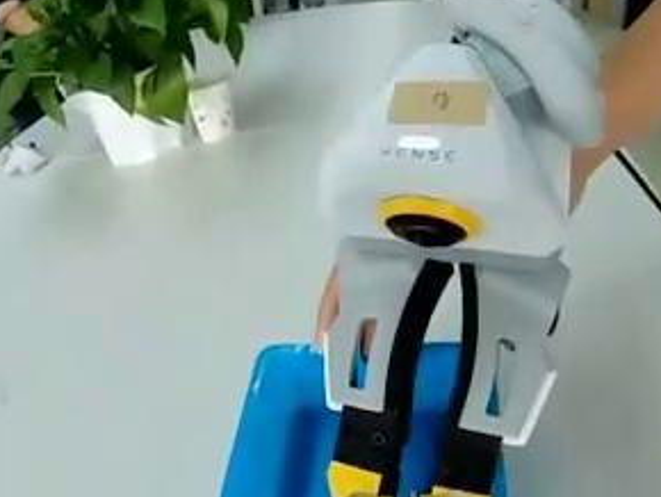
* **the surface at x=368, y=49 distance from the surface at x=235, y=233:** 67.3 cm
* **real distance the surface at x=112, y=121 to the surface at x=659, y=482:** 68.0 cm
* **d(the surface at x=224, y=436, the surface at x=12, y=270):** 37.6 cm
